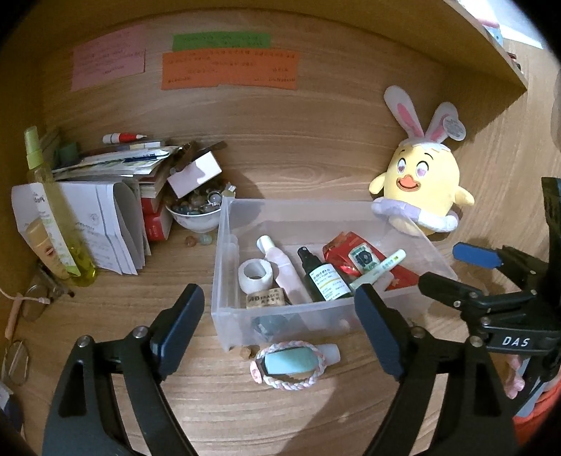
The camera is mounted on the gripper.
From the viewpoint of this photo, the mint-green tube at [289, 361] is 17.8 centimeters away.
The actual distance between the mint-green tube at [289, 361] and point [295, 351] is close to 1.2 centimeters.
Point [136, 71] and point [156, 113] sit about 8.3 centimeters from each other.
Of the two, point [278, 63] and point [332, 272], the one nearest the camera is point [332, 272].
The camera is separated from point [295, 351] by 18.6 centimeters.
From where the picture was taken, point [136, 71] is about 22.0 centimeters away.
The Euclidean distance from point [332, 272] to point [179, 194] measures 22.1 centimeters.
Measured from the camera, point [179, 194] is 28.1 centimeters away.
